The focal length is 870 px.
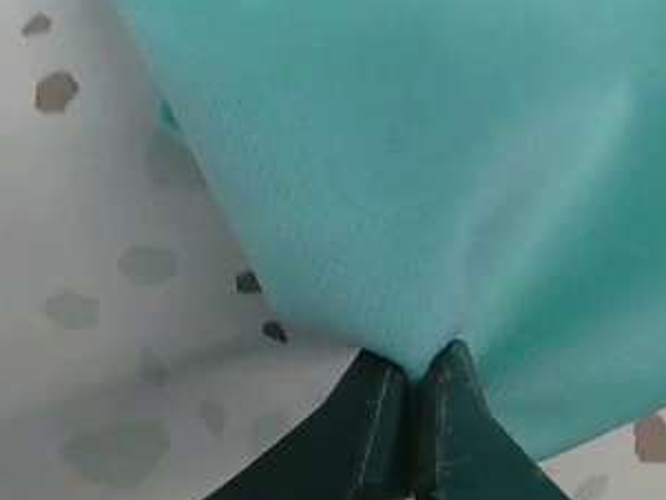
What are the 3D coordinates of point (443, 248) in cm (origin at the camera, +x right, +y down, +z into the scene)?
(1.9, 0.0, 14.5)

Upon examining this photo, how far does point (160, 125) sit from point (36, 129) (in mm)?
22

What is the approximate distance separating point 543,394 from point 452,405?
0.163 feet

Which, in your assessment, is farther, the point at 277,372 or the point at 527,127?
the point at 277,372

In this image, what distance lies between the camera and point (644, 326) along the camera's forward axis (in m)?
0.153

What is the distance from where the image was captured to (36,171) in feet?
0.553

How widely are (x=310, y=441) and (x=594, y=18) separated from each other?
0.118m

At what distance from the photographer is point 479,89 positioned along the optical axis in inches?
6.42

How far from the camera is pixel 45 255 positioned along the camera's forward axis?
0.172m

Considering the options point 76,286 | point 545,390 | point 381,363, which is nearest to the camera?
point 381,363

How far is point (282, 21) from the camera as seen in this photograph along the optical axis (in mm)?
155

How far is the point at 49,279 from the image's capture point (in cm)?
17.3

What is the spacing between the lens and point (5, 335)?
0.173 meters

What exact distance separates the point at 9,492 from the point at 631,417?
0.121m

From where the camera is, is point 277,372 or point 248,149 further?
point 277,372

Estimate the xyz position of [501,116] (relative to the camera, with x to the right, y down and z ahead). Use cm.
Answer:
(3.2, -2.6, 16.2)

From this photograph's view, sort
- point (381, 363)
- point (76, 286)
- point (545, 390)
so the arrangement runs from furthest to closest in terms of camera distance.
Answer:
point (76, 286)
point (545, 390)
point (381, 363)

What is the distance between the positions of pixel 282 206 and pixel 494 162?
43 mm

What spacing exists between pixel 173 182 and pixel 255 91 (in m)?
0.037

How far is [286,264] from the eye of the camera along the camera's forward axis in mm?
139

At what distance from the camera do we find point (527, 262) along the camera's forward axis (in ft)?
0.506

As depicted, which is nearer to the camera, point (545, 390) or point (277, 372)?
point (545, 390)

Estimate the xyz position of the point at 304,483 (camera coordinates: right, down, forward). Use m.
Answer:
(-0.003, 0.023, 0.086)
